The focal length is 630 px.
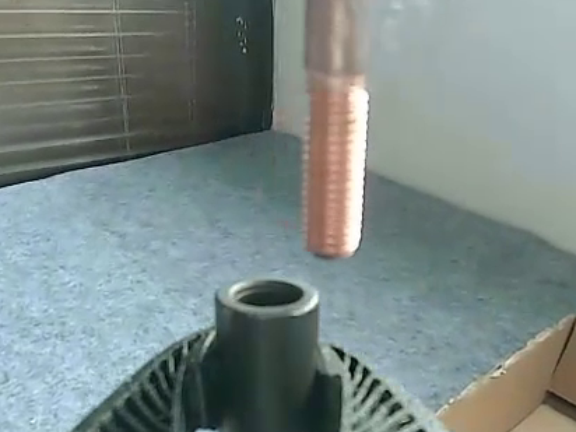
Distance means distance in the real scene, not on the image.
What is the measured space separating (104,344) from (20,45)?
37.1 centimetres

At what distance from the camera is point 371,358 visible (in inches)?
15.50

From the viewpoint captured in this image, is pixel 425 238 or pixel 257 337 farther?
pixel 425 238

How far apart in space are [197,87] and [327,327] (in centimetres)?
41.8

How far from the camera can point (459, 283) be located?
479 mm

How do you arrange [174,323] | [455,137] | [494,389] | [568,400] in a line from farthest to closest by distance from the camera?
[455,137] > [174,323] > [568,400] > [494,389]

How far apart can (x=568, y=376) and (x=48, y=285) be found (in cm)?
36.0

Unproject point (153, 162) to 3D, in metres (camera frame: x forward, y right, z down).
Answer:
(0.716, -0.152, -0.060)

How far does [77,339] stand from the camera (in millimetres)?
412

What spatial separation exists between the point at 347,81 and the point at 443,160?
543 millimetres

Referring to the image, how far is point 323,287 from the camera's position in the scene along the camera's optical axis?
1.548 ft

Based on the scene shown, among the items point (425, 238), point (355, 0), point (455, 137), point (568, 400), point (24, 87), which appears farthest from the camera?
point (24, 87)

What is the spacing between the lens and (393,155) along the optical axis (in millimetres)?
663

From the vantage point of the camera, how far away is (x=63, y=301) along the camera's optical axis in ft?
1.489

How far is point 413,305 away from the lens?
1.474ft

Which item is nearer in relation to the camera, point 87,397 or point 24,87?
point 87,397

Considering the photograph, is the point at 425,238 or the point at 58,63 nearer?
the point at 425,238

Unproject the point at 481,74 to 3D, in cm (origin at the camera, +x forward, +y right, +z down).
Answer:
(55.5, 17.1, -12.4)

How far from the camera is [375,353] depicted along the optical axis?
40.0 cm

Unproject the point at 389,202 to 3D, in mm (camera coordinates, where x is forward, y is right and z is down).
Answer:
(618, 100, -14)

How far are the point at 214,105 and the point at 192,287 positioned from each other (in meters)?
0.351

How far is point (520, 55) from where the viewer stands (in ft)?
1.709

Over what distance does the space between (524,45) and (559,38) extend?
3.1 centimetres
